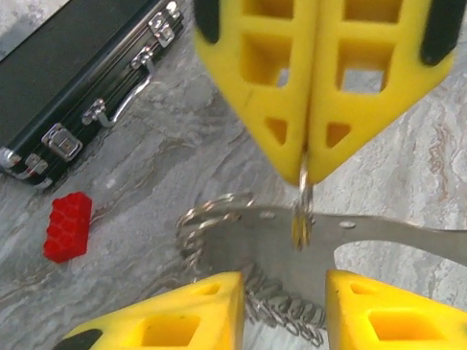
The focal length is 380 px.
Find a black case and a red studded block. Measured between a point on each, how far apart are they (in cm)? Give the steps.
Black case: at (66, 83), depth: about 42.3 cm
Red studded block: at (71, 213), depth: about 36.6 cm
Gap in the image plane: about 14.2 cm
Depth gap = 42.3 - 36.6 = 5.7 cm
Total distance = sqrt(gap in the image plane^2 + depth gap^2) = sqrt(14.2^2 + 5.7^2) = 15.3 cm
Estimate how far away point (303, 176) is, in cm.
8.0
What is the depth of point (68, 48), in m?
0.478
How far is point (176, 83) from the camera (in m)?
0.480
